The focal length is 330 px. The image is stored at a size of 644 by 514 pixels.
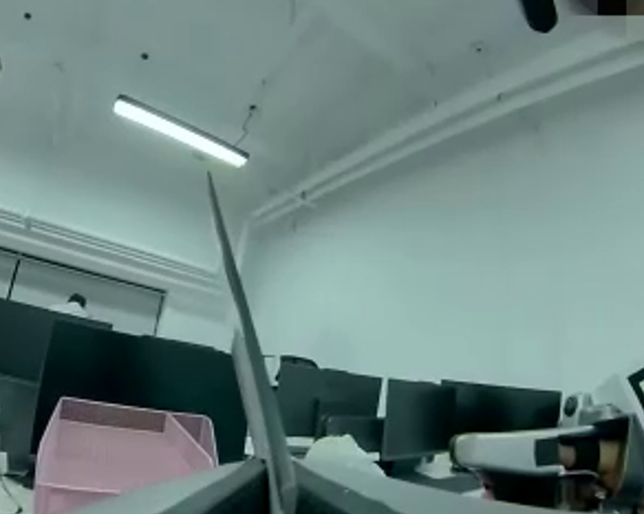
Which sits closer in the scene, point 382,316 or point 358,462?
point 358,462

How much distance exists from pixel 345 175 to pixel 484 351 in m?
1.869

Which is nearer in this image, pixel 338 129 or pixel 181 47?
pixel 181 47

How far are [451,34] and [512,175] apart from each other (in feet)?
3.395

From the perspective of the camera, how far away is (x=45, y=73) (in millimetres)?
2289

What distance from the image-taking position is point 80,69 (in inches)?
92.50

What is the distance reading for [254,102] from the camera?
2.924 m

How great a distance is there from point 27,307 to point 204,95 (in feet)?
8.698

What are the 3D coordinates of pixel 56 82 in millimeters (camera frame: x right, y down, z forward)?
(-2408, -1758, 2408)

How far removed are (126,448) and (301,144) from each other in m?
3.311

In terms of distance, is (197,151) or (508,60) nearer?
(508,60)

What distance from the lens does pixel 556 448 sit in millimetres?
191

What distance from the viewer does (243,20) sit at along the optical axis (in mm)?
2147

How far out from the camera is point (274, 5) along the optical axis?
6.684 feet

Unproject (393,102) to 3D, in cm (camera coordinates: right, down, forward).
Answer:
(63.5, -132.9, 281.7)

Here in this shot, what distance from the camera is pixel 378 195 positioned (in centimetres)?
308.2

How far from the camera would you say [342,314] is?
9.528ft
